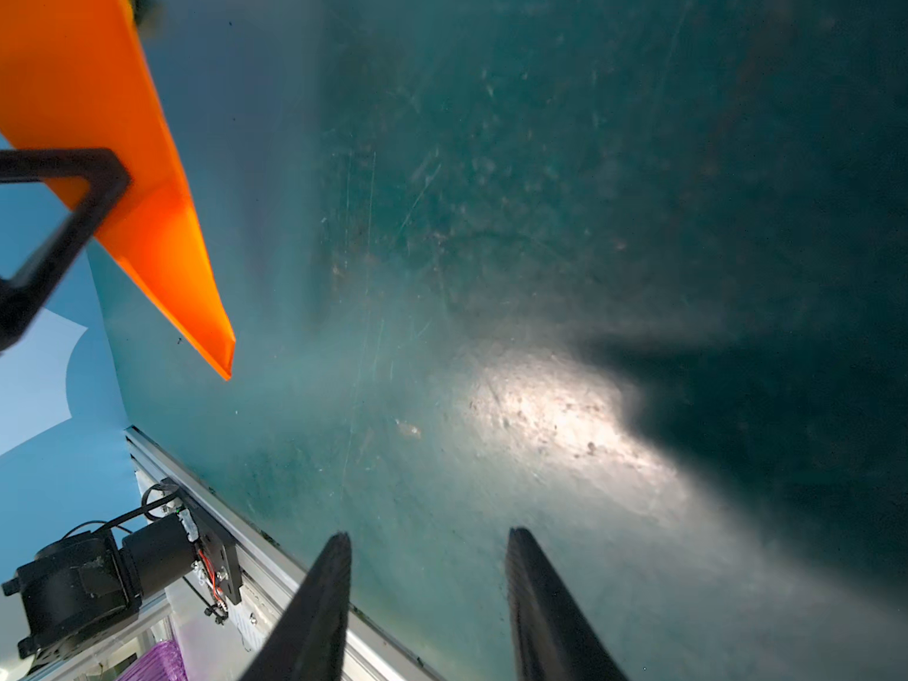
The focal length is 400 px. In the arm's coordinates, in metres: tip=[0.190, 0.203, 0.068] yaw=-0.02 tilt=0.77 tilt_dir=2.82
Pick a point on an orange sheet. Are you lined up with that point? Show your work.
Orange sheet: pixel (46, 62)
Spot straight below the gripper: (526, 455)
Offset right in the image: about -0.149 m
Offset up in the image: about 0.123 m
Image right, in the arm's axes = (cos(yaw), sin(yaw)) = (cos(-0.02), sin(-0.02)) = (1.000, -0.020)
Image up, in the arm's axes = (-sin(yaw), cos(yaw)) = (0.020, 1.000)
Move = offset right * image right + offset up * image up = -0.149 * (1.000, -0.020) + 0.123 * (0.020, 1.000) = (-0.147, 0.126) m
Goal = tip + move = (0.190, 0.203) + (-0.147, 0.126) = (0.043, 0.329) m
Distance to move = sqrt((-0.147)^2 + 0.126^2) = 0.194 m
Lined up (within 0.02 m)? 0.194 >= 0.02, so no
